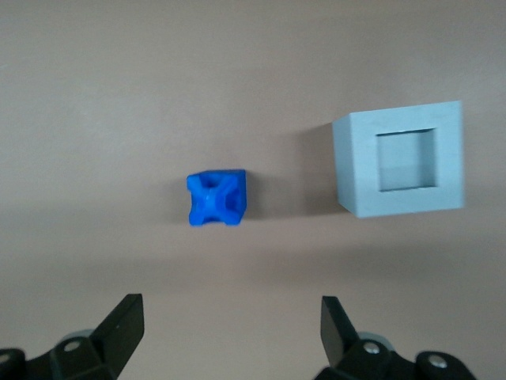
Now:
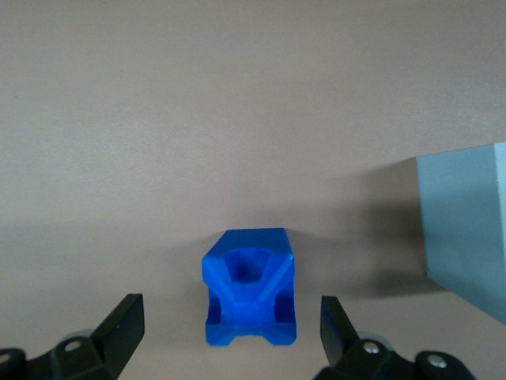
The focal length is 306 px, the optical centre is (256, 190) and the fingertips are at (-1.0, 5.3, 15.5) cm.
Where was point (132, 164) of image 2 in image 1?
[142, 125]
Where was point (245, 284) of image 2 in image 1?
[210, 189]
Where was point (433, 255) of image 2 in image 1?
[340, 187]
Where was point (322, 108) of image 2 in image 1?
[270, 88]
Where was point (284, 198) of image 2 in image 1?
[244, 149]
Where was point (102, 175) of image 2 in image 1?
[122, 132]
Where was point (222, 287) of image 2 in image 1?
[197, 190]
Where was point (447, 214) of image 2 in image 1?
[343, 159]
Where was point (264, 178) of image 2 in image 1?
[231, 136]
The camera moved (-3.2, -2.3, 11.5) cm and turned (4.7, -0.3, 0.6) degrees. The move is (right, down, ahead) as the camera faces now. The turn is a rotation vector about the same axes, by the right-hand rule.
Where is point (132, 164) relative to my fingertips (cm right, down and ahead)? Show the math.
Same point in image 1: (142, 125)
Lens distortion: small
With the camera's turn undone = (142, 125) rotated by (-4.7, 0.3, -0.6) degrees = (145, 152)
Disparity in x = 145 - 132 = 13 px
Pixels from centre = 145 - 256 = -111 px
Depth = (focal length × move right - pixels from centre × move ahead) / disparity = (306 × (-3.2) - (-111) × 11.5) / 13 = (-979.2 - (-1276.5)) / 13 = 297.3 / 13 = 22.9 cm
Right of the camera = (x - centre x) × depth / focal length = (132 - 256) × 22.9 / 306 = -9.3 cm
Down from the camera = (y - centre y) × depth / focal length = (164 - 190) × 22.9 / 306 = -1.9 cm
Offset = (right, down, depth) - fingertips = (-9.3, -1.9, 22.9) - (-1.0, 5.3, 15.5) = (-8.3, -7.2, 7.4) cm
Between the fingers? no
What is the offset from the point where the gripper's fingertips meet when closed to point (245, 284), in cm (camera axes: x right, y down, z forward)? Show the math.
Same point in image 1: (210, 189)
Lens distortion: small
With the camera's turn undone = (210, 189) rotated by (-4.7, 0.3, -0.6) degrees = (212, 215)
Disparity in y = 215 - 284 = -69 px
Pixels from centre = 215 - 190 = 25 px
Depth = (focal length × move down - pixels from centre × move ahead) / disparity = (306 × (-2.3) - 25 × 11.5) / (-69) = (-703.8 - 287.5) / (-69) = -991.3 / (-69) = 14.4 cm
Right of the camera = (x - centre x) × depth / focal length = (245 - 256) × 14.4 / 306 = -0.5 cm
Down from the camera = (y - centre y) × depth / focal length = (284 - 190) × 14.4 / 306 = 4.4 cm
Offset = (right, down, depth) - fingertips = (-0.5, 4.4, 14.4) - (-1.0, 5.3, 15.5) = (0.5, -0.9, -1.1) cm
Between the fingers? yes
